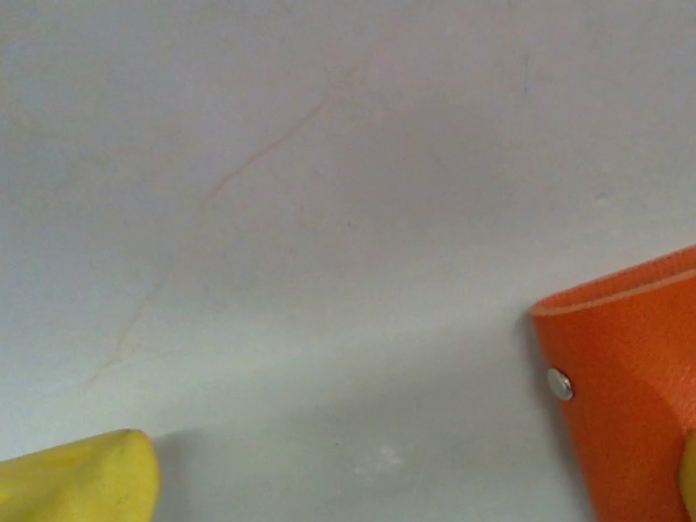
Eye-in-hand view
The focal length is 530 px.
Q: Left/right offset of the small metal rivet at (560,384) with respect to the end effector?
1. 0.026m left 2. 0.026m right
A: 2.
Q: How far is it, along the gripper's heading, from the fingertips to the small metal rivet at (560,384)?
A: 0.006m
